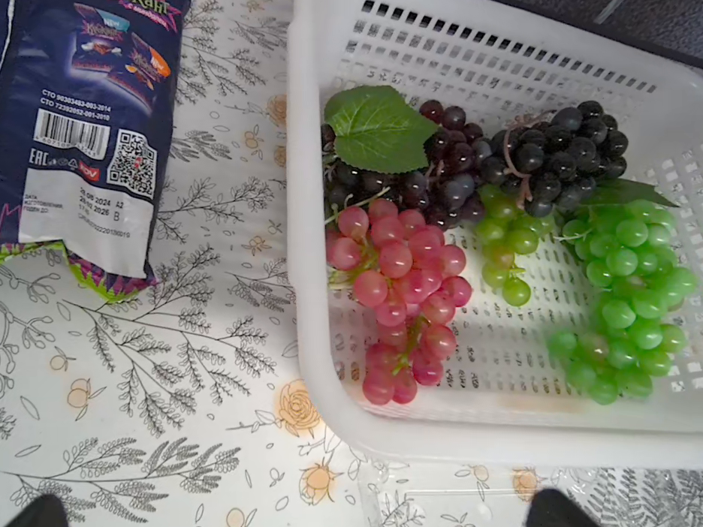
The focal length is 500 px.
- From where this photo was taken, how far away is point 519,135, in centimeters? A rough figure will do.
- 36 centimeters
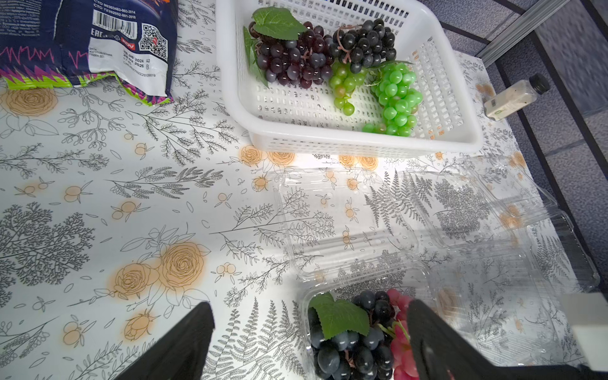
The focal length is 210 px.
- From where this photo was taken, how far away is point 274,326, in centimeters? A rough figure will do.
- 23 centimeters
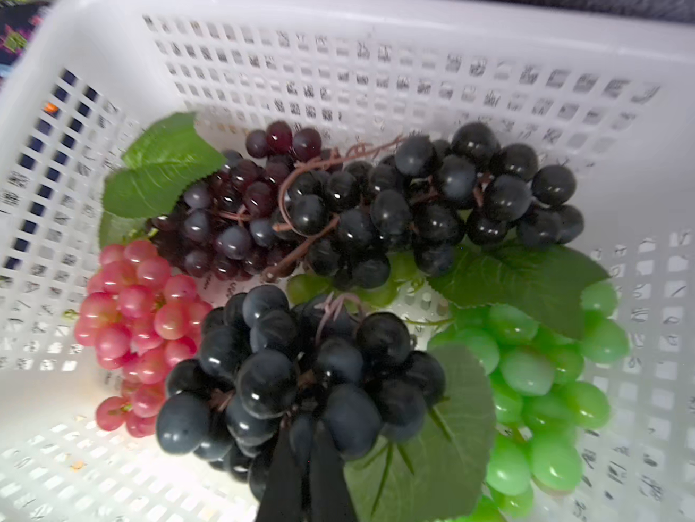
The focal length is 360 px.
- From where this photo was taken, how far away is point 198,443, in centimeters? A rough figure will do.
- 10 centimeters
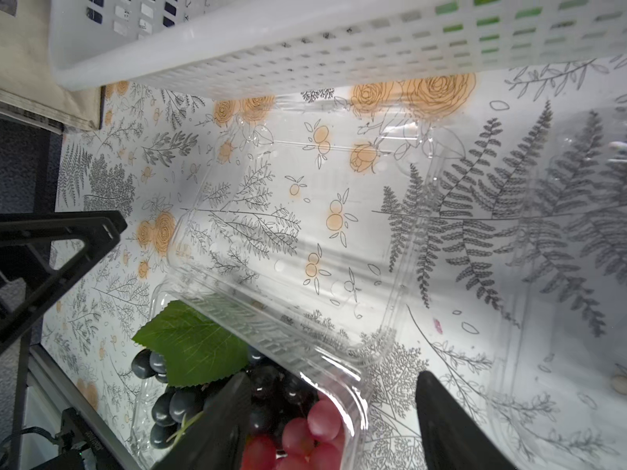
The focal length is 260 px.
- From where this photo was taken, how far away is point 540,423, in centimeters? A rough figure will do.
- 12 centimeters
